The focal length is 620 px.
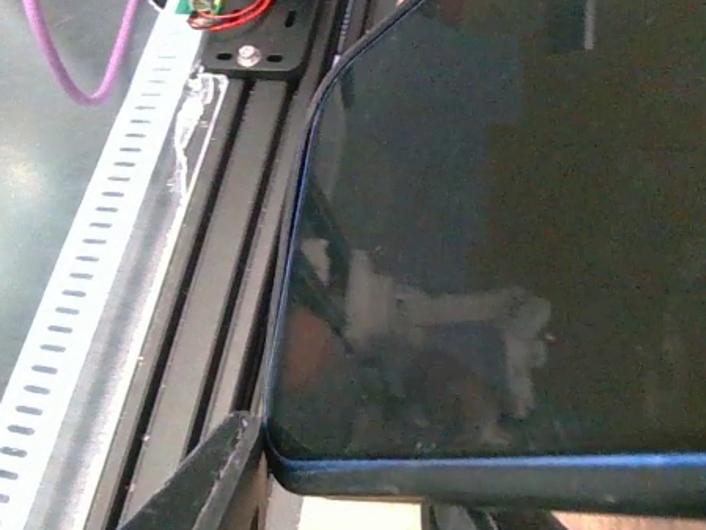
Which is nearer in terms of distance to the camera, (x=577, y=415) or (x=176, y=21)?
(x=577, y=415)

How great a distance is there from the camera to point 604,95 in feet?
0.28

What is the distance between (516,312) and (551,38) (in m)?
0.05

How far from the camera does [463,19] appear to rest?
11.9cm

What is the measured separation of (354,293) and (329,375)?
0.01 m

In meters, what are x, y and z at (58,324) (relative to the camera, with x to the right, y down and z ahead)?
(-0.166, 0.034, 0.342)

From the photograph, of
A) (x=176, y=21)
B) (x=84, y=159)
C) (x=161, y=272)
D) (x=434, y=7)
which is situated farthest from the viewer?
(x=176, y=21)

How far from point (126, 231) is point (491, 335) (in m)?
0.32

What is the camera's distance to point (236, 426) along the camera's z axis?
9.0 centimetres

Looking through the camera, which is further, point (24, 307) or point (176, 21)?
point (176, 21)

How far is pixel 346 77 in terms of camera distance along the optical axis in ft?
0.46

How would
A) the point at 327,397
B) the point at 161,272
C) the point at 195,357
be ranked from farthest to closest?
the point at 161,272 → the point at 195,357 → the point at 327,397

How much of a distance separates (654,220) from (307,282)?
0.06 metres

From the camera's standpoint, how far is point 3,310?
0.35 m

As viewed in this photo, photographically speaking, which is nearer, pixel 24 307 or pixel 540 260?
pixel 540 260

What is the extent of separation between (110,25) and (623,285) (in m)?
0.46

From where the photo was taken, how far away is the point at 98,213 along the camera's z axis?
0.37 metres

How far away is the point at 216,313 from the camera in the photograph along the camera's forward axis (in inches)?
13.12

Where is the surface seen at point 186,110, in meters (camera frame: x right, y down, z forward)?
(-0.109, -0.101, 0.392)

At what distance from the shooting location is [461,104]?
0.11 m

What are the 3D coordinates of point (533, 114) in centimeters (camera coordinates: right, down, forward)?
(2.8, -2.3, 9.3)

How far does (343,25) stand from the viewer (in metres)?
0.41

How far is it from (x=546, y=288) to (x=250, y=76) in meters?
0.36
